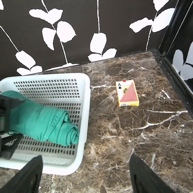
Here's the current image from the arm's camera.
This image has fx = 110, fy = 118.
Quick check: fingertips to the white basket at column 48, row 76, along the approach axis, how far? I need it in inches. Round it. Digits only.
12

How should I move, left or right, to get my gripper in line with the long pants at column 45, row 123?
left

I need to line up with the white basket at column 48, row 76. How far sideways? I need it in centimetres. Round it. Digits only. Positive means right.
-13

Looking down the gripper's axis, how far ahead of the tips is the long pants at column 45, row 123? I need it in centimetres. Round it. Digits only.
14

